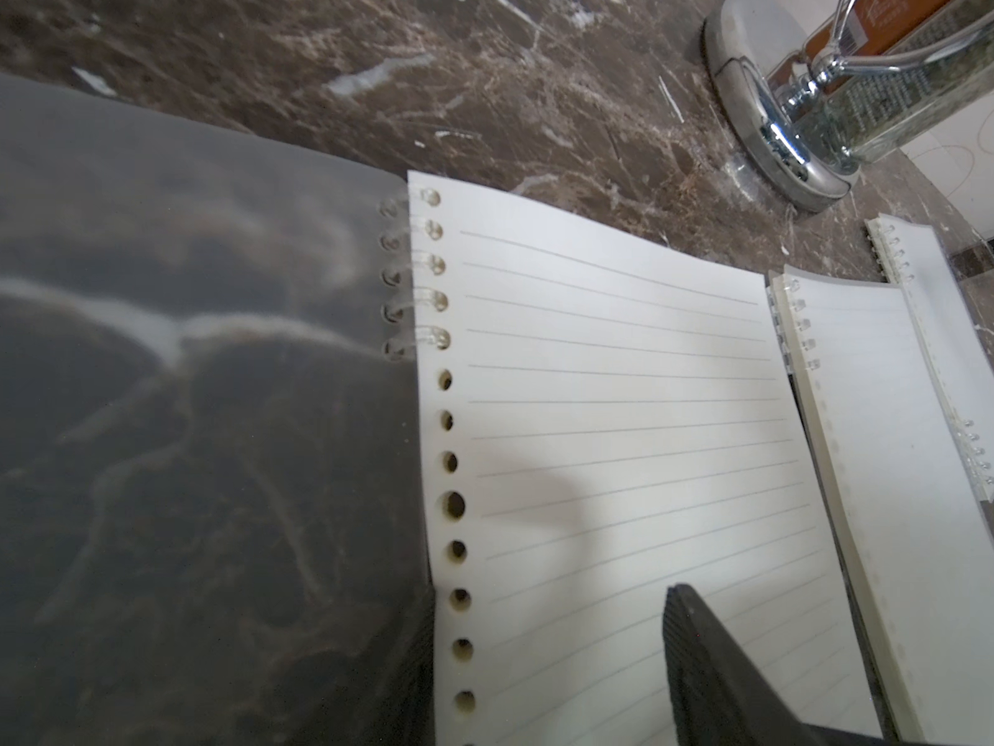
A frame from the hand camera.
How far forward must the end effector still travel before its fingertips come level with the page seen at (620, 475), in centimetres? 4
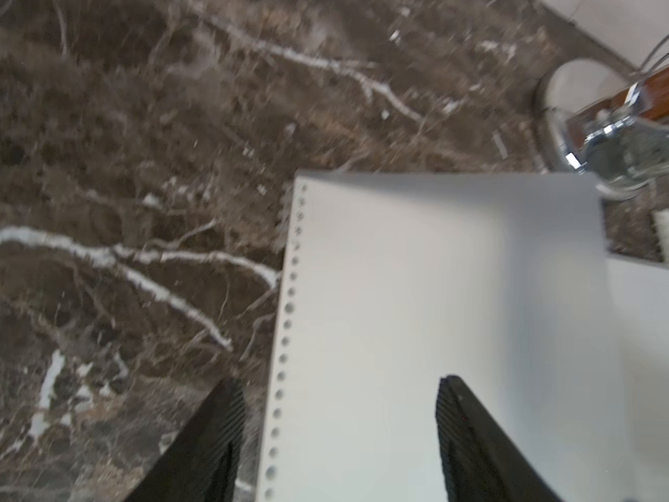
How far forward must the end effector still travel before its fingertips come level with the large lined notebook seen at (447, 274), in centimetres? 16
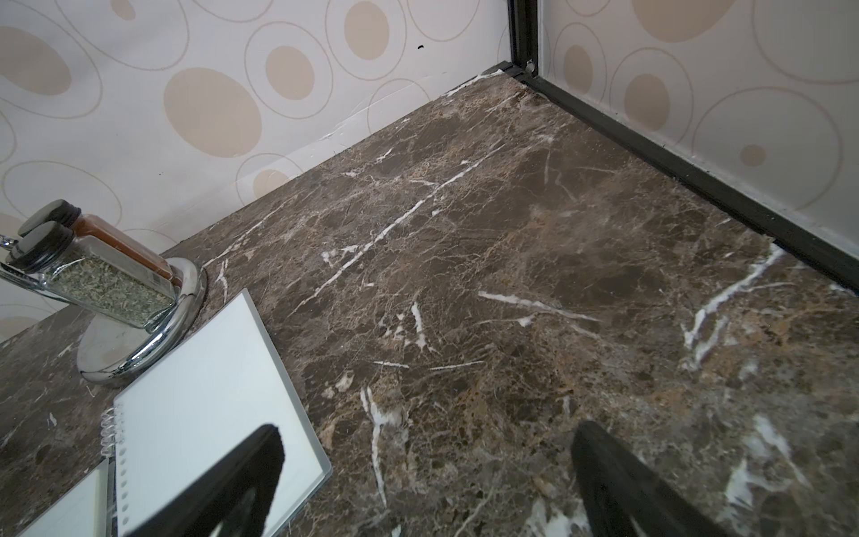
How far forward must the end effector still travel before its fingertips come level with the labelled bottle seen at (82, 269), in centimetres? 16
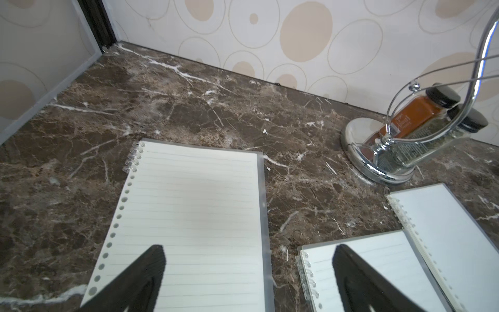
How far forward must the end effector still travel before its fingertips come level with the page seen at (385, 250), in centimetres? 10
